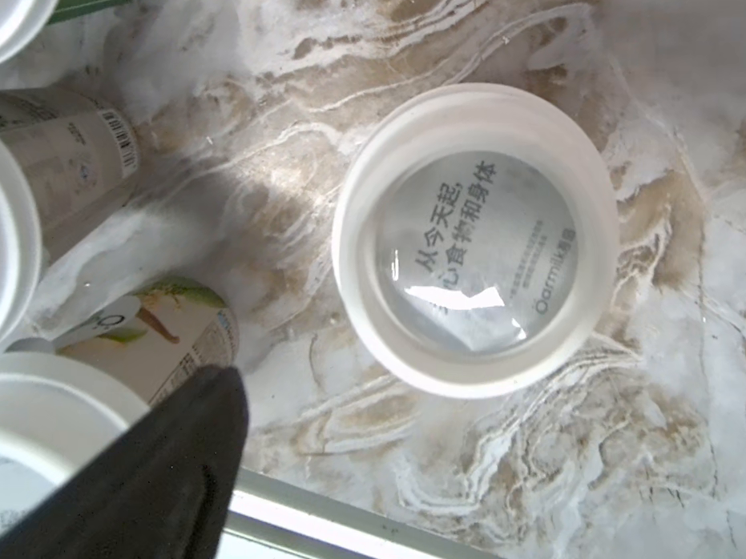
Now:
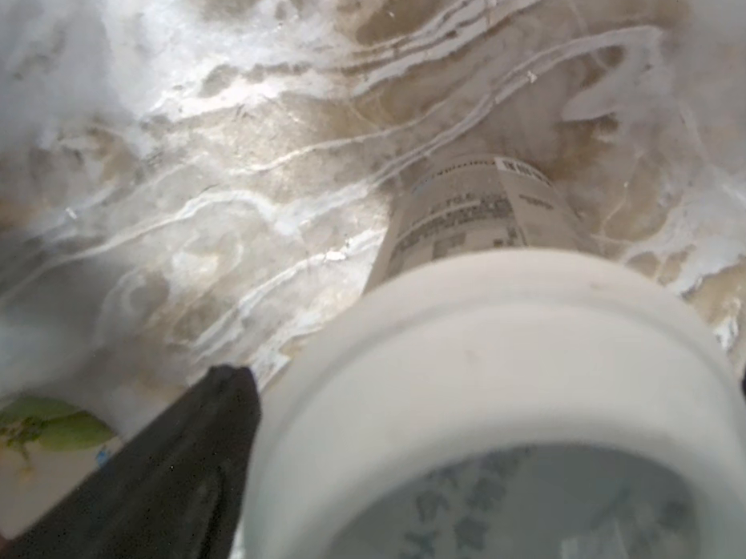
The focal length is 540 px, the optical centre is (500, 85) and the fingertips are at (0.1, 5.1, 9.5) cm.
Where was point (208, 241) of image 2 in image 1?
[295, 159]
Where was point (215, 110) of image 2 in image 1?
[302, 68]
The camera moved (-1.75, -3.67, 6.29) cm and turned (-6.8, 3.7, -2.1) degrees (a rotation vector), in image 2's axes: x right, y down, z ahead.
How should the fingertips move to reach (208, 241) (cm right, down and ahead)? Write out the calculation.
In image 1: (295, 159)
Lens distortion: small
Corrected for the turn = (295, 159) rotated by (6.8, -3.7, 2.1) degrees = (254, 87)
Parallax in y = 87 - 241 = -154 px
Pixels from centre = 87 - 85 = 2 px
Depth = (focal length * move down - pixels from centre * move ahead) / parallax = (540 * (-3.67) - 2 * 6.29) / (-154) = (-1981.8 - 12.58) / (-154) = -1994.38 / (-154) = 13.0 cm
Right of the camera ≈ -7.1 cm
Down from the camera ≈ 3.5 cm
From the fingertips = (right, down, depth) - fingertips = (-7.1, 3.5, 13.0) - (0.1, 5.1, 9.5) = (-7.2, -1.6, 3.5) cm
Between the fingers? no
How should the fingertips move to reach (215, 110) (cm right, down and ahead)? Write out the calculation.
In image 1: (302, 68)
Lens distortion: small
Corrected for the turn = (302, 68) rotated by (6.8, -3.7, 2.1) degrees = (261, -6)
Parallax in y = -6 - 110 = -116 px
Pixels from centre = -6 - 85 = -91 px
Depth = (focal length * move down - pixels from centre * move ahead) / parallax = (540 * (-3.67) - (-91) * 6.29) / (-116) = (-1981.8 - (-572.39)) / (-116) = -1409.41 / (-116) = 12.2 cm
Right of the camera = (x - centre x) * depth / focal length = (215 - 500) * 12.2 / 540 = -6.4 cm
Down from the camera = (y - centre y) * depth / focal length = (110 - 85) * 12.2 / 540 = 0.6 cm
From the fingertips = (right, down, depth) - fingertips = (-6.4, 0.6, 12.2) - (0.1, 5.1, 9.5) = (-6.5, -4.5, 2.7) cm
Between the fingers? no
